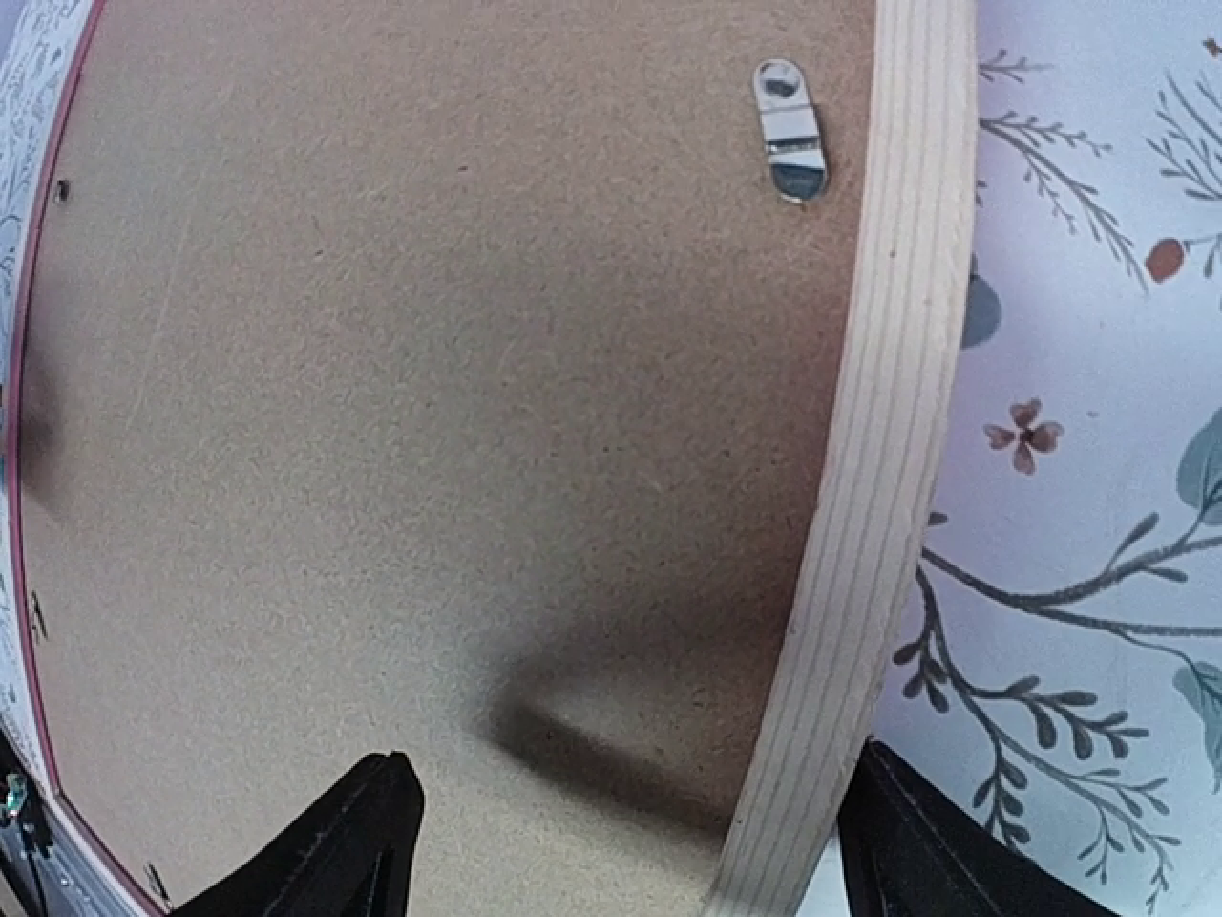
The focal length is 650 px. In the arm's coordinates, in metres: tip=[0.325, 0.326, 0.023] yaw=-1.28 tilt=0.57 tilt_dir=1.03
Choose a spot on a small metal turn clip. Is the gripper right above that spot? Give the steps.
Small metal turn clip: at (783, 100)
Where the gripper would land: (646, 760)
Offset right in the picture ≈ 0.027 m
Offset up in the picture ≈ 0.107 m
Picture right, in the arm's axes = (cos(yaw), sin(yaw)) = (cos(-1.28), sin(-1.28)) = (0.287, -0.958)
Picture up, in the arm's axes = (-sin(yaw), cos(yaw)) = (0.958, 0.287)
Move = offset right × picture right + offset up × picture up = 0.027 × (0.287, -0.958) + 0.107 × (0.958, 0.287) = (0.110, 0.005) m
Target = tip + move = (0.325, 0.326) + (0.110, 0.005) = (0.435, 0.331) m
Distance to move = √(0.110² + 0.005²) = 0.110 m
Lined up (within 0.02 m)? 0.110 ≥ 0.02, so no
